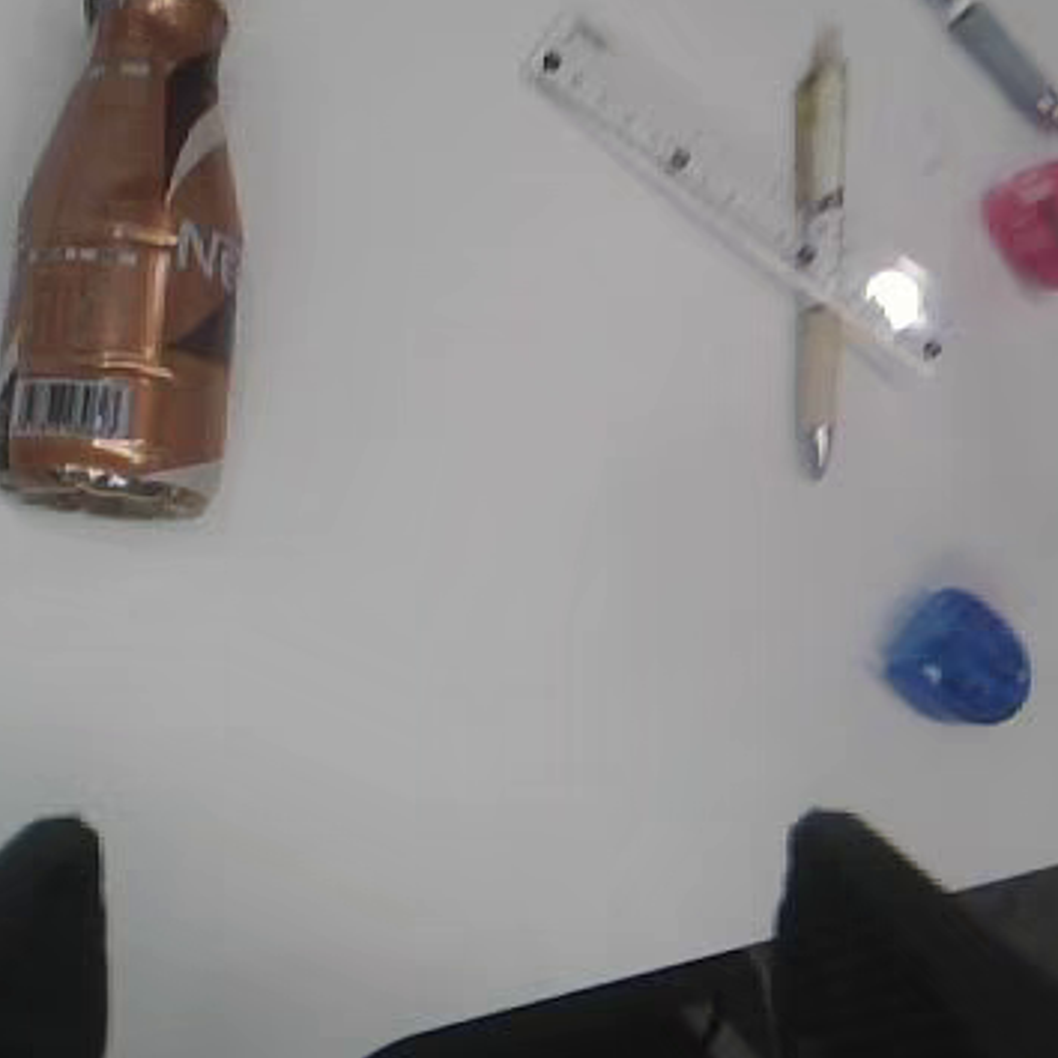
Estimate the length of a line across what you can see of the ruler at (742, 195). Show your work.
Real size ≈ 16.0 cm
Opposite edges: (541, 40), (943, 350)
Apparent size = √((943 - 541)² + (350 - 40)²) = 508 px
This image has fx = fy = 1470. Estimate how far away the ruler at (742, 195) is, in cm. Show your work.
Depth = focal length · real size / apparent size = 1470 · 16.0 / 508 = 46.3 cm
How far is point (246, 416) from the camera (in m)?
0.415
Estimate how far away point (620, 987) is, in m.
0.433
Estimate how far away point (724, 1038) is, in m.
1.020
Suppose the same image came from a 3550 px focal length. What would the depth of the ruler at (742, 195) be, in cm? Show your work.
Depth = focal length · real size / apparent size = 3550 · 16.0 / 508 = 111.8 cm
